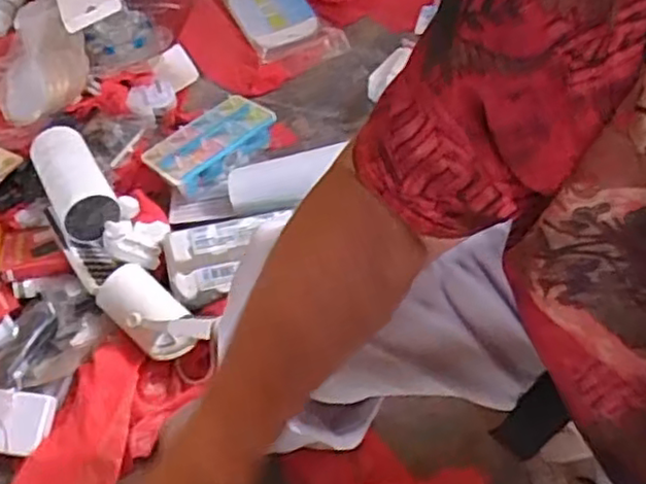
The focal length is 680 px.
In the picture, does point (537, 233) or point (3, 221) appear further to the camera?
point (3, 221)

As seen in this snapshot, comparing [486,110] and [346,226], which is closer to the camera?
[486,110]

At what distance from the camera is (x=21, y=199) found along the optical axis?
97.0cm

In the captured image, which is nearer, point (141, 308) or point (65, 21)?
point (141, 308)

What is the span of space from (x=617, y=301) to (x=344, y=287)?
122 mm

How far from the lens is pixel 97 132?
1.022m

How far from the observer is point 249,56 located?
137.6 centimetres

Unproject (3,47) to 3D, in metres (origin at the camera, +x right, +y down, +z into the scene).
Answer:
(-0.571, -0.347, 1.151)

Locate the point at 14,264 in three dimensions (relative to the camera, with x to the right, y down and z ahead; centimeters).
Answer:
(-40.2, 2.9, 86.1)

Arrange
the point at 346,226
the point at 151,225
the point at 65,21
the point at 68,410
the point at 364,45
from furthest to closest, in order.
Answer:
the point at 364,45 > the point at 65,21 > the point at 151,225 > the point at 68,410 > the point at 346,226

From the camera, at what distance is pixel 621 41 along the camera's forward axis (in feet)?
0.736

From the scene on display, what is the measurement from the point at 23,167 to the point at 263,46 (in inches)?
17.82

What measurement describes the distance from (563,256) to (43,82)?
100.1 centimetres

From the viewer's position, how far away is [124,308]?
2.784 feet

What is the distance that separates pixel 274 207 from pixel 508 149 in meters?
0.653

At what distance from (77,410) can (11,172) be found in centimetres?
39.3

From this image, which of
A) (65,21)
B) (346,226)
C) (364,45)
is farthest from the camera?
(364,45)

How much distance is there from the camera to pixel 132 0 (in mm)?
1183

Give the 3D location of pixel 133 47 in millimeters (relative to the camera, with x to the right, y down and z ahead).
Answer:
(-316, -324, 1091)

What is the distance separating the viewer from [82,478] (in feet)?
2.478

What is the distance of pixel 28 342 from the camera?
82.7 cm

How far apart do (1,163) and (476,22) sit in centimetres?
88.5

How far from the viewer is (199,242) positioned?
86.2 cm
